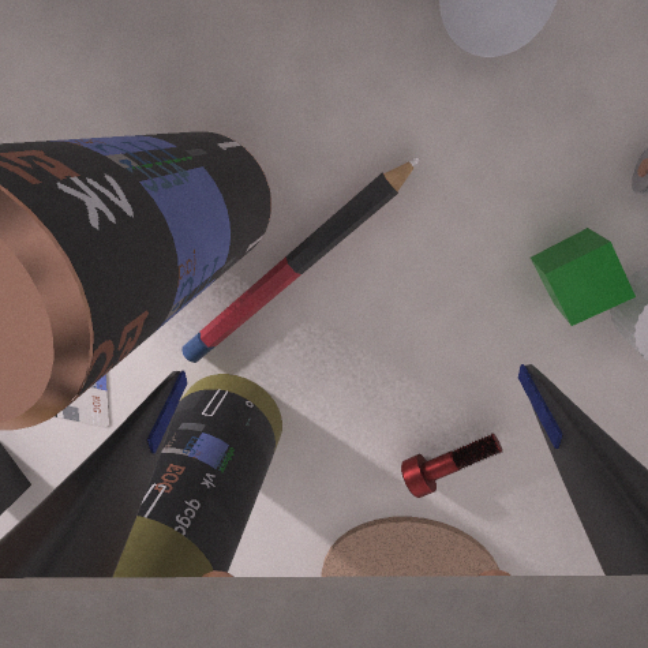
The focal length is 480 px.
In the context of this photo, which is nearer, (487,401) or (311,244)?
(311,244)

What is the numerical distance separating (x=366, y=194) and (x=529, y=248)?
0.07m

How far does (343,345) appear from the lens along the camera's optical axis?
224 mm

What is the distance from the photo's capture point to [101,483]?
0.303 ft

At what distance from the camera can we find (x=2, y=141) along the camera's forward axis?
211mm

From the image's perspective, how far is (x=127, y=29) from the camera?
0.610 feet

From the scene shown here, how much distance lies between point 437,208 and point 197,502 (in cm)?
14.3

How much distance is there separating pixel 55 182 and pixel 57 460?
0.795 feet

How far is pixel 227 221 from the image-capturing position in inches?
5.88

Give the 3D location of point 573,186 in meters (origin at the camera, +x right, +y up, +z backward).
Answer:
(0.096, 0.053, -0.182)

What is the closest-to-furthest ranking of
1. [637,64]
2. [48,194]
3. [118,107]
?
[48,194] < [637,64] < [118,107]

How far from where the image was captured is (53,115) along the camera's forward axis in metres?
0.20

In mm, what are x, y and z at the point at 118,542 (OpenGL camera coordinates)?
(-41, -44, -98)

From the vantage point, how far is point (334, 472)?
25.4 centimetres

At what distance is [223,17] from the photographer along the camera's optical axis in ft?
0.59

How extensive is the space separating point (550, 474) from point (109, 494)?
0.691ft

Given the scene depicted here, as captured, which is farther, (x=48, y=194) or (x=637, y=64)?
(x=637, y=64)
